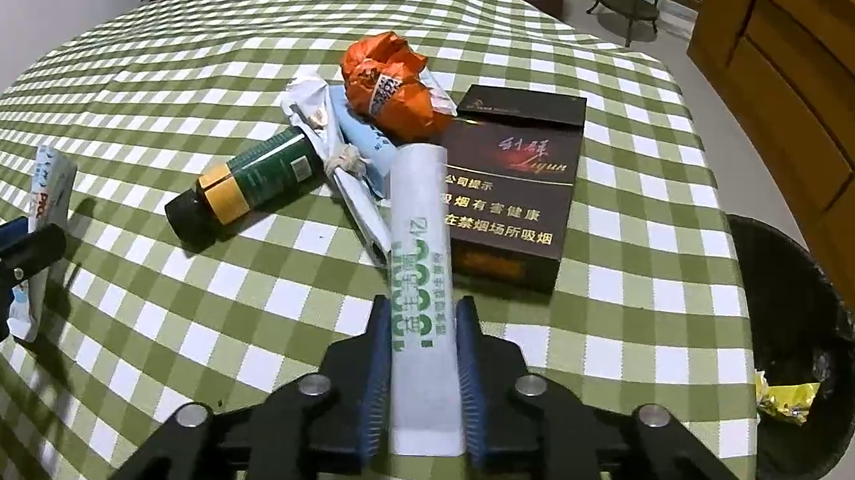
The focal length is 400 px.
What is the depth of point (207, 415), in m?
0.063
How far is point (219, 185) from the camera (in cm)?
15.0
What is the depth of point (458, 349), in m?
0.105
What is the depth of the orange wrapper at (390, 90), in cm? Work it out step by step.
Real span ≈ 3.4 cm
Endpoints: (351, 107), (420, 78)
Apparent span = sqrt((420 - 351)^2 + (107 - 78)^2) = 75 px
Depth = focal length * real span / apparent span = 400 * 3.4 / 75 = 18.1 cm
